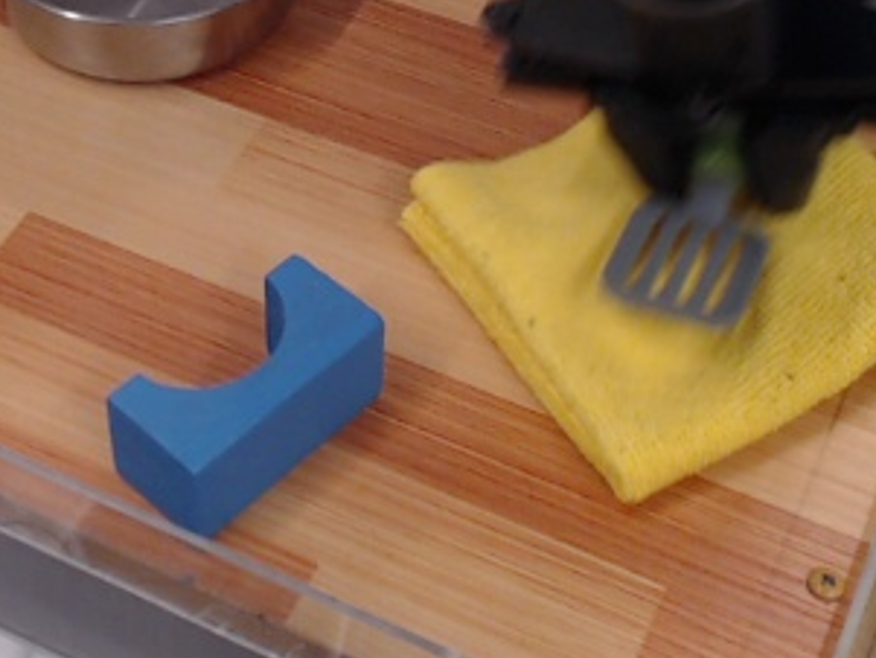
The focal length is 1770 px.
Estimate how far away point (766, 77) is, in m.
0.382
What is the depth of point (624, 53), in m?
0.396
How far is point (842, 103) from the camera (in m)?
0.395
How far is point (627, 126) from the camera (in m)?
0.412
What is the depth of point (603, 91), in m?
0.409
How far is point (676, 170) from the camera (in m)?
0.442
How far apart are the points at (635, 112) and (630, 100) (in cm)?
0.3
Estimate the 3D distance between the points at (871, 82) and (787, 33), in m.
0.021
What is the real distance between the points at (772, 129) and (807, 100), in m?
0.010
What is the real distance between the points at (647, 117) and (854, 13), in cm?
5.1
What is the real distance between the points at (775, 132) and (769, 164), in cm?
1.6
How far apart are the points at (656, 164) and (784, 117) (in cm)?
4.1
